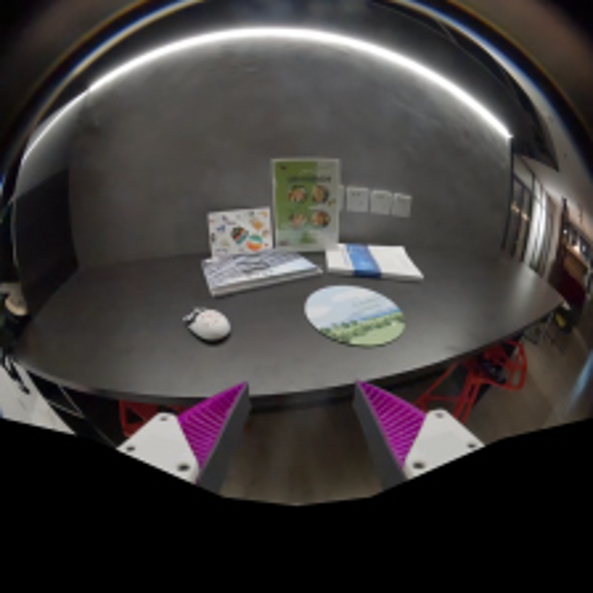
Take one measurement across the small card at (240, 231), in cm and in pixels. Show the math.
Real span ≈ 20.6 cm
Edges: (209, 235), (270, 228)
Apparent span = √((270 − 209)² + (235 − 228)²) = 61 px
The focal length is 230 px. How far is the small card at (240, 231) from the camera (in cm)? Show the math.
Distance from the camera = focal length × real span ÷ apparent span = 230 × 20.6 ÷ 61 = 77.7 cm
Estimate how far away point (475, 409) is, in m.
1.046
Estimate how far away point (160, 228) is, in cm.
70.6
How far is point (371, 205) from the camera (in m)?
0.803
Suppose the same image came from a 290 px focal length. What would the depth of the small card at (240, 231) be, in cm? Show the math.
Distance from the camera = focal length × real span ÷ apparent span = 290 × 20.6 ÷ 61 = 97.9 cm
